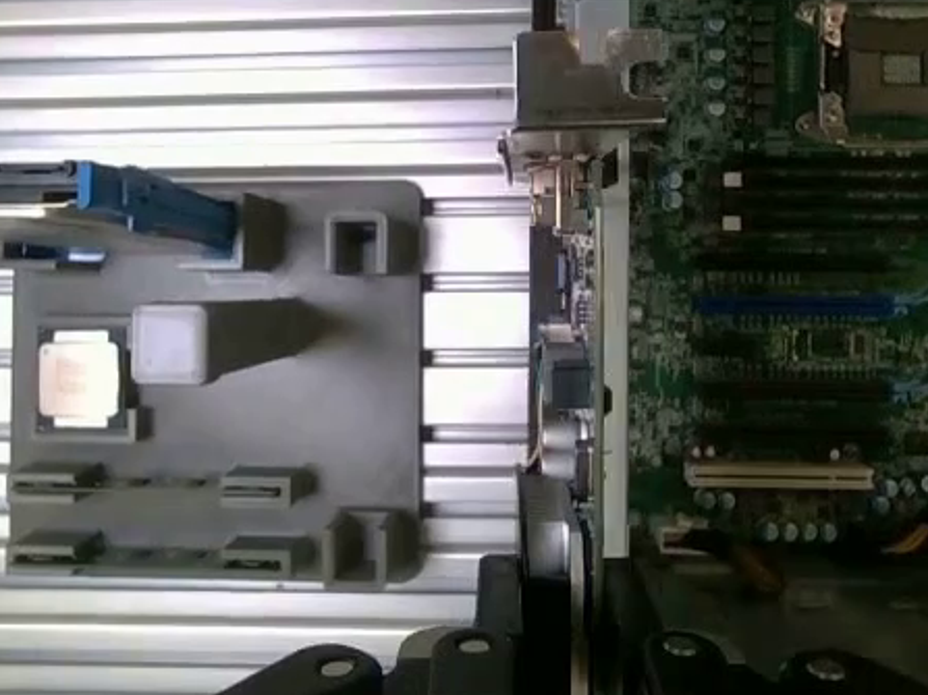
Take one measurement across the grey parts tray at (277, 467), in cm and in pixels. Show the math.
Actual size ≈ 21.7 cm
Opposite edges: (12, 378), (419, 386)
Size in the image = √((419 - 12)² + (386 - 378)²) = 407 px
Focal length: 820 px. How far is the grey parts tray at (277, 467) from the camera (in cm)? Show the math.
Depth = focal length · actual size / size in the image = 820 · 21.7 / 407 = 43.7 cm
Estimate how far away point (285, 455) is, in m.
0.42
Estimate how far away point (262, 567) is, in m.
0.40
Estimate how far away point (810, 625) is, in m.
0.30
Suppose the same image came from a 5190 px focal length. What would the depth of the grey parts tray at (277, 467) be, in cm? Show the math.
Depth = focal length · actual size / size in the image = 5190 · 21.7 / 407 = 276.7 cm
